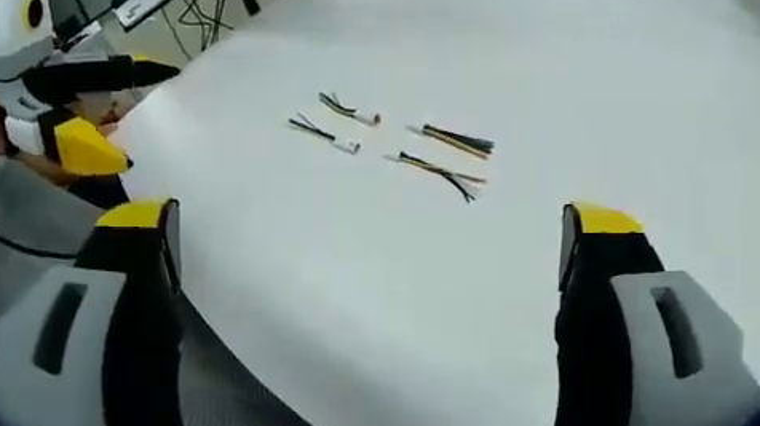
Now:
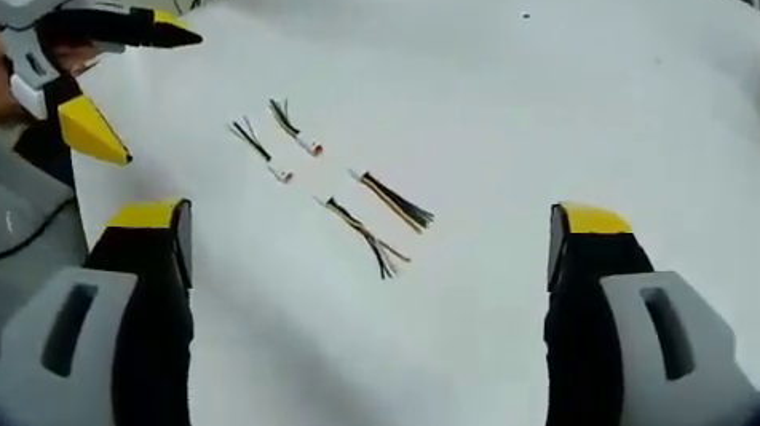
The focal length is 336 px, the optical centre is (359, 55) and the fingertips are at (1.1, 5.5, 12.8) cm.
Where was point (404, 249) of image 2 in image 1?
[479, 174]
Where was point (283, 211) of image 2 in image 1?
[357, 174]
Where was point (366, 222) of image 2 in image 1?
[438, 163]
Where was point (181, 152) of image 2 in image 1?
[245, 154]
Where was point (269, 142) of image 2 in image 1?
[328, 126]
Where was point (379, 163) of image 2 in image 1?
[433, 116]
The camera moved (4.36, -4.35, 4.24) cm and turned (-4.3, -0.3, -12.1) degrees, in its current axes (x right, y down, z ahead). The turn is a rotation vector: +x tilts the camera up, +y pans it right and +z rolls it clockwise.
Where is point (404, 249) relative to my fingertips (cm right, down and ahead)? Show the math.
Same point in image 1: (479, 174)
Lens distortion: too large to triangulate
Estimated depth ≈ 20.7 cm
Right of the camera ≈ 3.2 cm
Down from the camera ≈ 13.7 cm
From the fingertips = (right, down, depth) - fingertips = (3.2, 13.7, 20.7) - (1.1, 5.5, 12.8) = (2.1, 8.2, 7.9) cm
Between the fingers? no
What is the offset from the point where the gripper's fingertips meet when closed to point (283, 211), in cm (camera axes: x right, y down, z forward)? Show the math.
Same point in image 1: (357, 174)
Lens distortion: too large to triangulate
Estimated depth ≈ 24.2 cm
Right of the camera ≈ -6.1 cm
Down from the camera ≈ 12.4 cm
From the fingertips = (right, down, depth) - fingertips = (-6.1, 12.4, 24.2) - (1.1, 5.5, 12.8) = (-7.2, 6.9, 11.4) cm
Between the fingers? no
